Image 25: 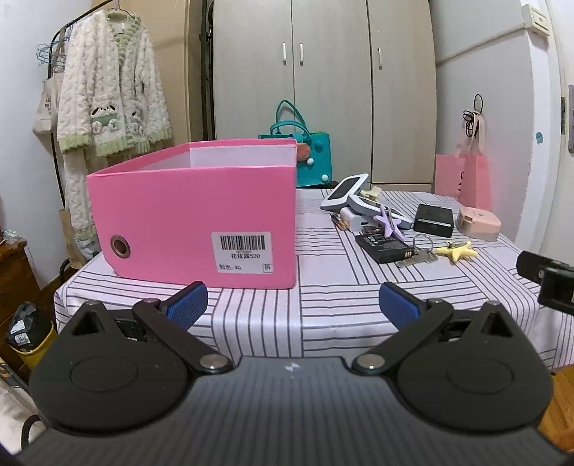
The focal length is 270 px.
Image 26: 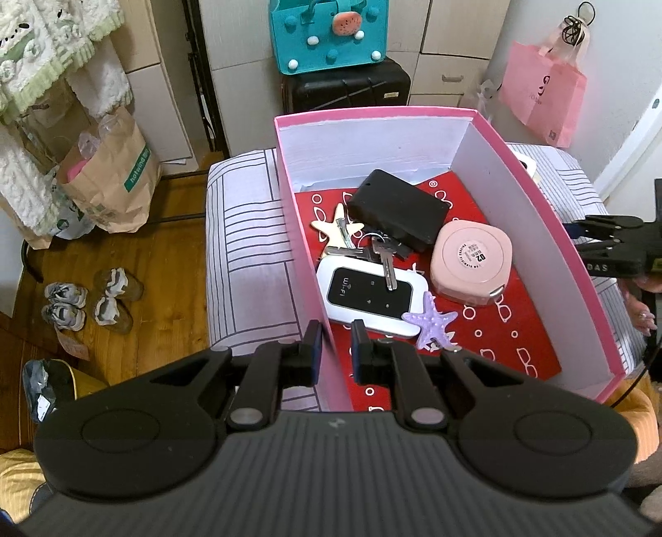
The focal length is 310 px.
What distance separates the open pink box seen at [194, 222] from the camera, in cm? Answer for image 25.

Depth: 20.6 cm.

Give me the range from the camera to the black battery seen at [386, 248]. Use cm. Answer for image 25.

The camera is 28.7 cm from the black battery seen at [386, 248].

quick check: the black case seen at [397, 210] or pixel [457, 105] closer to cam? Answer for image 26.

That's the black case seen at [397, 210].

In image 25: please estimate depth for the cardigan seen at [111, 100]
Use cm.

About 77.3 cm from the camera.

